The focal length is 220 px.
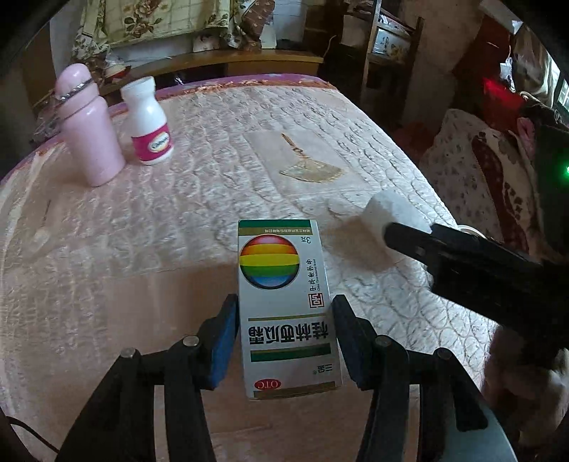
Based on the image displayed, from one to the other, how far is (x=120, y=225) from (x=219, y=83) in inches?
16.34

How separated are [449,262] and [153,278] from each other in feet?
0.721

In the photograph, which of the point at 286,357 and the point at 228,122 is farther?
the point at 228,122

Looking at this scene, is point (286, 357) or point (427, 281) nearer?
point (286, 357)

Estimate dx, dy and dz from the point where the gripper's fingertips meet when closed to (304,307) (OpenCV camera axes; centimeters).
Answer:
(1.1, -0.1, -2.0)

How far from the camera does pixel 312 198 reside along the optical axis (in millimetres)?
223

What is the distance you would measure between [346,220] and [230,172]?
138 millimetres

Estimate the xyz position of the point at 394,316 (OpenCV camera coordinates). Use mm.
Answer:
(96, 63, 164)

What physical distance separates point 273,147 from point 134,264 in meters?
0.215

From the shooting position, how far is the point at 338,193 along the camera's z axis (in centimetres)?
23.2

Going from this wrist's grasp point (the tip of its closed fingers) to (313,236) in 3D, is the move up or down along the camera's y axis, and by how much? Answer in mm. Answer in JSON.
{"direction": "up", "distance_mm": 39}

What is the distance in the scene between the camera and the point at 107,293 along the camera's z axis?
0.485ft

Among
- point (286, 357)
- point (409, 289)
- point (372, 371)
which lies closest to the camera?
point (372, 371)

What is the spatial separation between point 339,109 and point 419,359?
43.3 centimetres

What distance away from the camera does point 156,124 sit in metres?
0.189

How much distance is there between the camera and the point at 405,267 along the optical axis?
19.0 centimetres

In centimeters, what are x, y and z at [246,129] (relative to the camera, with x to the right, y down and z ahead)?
(-5.3, -16.6, 28.6)

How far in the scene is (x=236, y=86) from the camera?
38.7cm

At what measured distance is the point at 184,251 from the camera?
0.586 ft

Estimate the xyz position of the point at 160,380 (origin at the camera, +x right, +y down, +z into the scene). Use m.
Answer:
(-0.048, 0.054, 0.063)

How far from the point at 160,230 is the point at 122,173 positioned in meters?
0.130

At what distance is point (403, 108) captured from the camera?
106.1 cm

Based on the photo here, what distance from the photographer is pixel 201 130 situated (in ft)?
0.921

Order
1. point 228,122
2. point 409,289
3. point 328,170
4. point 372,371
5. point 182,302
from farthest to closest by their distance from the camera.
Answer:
point 228,122, point 328,170, point 409,289, point 182,302, point 372,371

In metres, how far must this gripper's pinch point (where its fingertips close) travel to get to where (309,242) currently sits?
0.039

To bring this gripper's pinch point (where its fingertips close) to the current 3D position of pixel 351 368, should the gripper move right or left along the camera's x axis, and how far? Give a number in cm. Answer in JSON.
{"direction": "right", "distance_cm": 2.9}

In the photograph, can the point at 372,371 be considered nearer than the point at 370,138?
Yes
